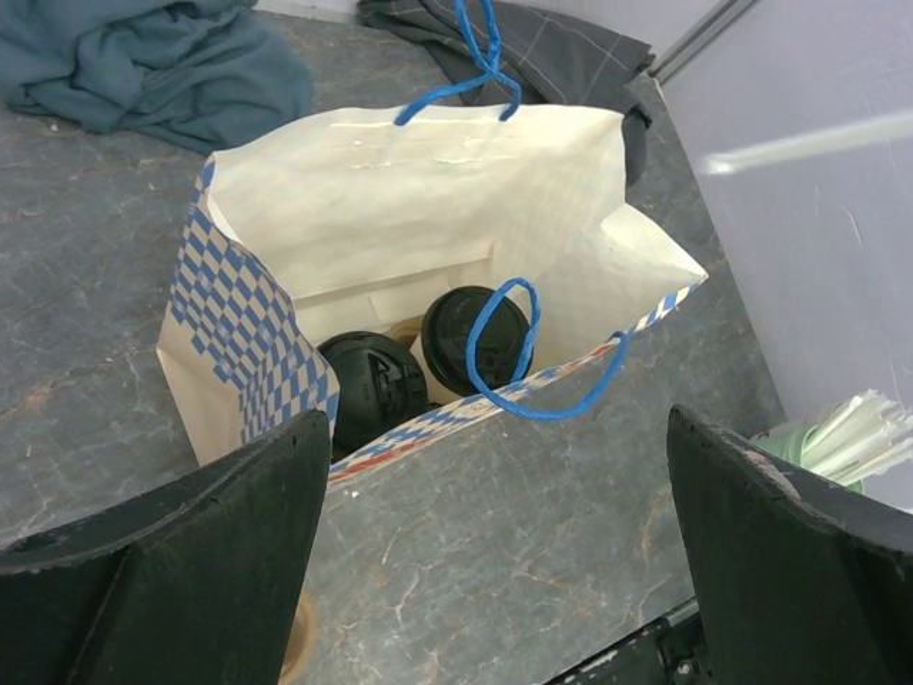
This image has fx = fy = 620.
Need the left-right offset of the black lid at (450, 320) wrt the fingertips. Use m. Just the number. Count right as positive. -0.036
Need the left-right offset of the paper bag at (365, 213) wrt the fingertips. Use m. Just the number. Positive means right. -0.089
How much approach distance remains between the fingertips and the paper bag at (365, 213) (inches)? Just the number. 9.9
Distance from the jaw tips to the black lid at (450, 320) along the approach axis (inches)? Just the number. 8.7
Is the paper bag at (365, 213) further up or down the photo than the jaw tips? up
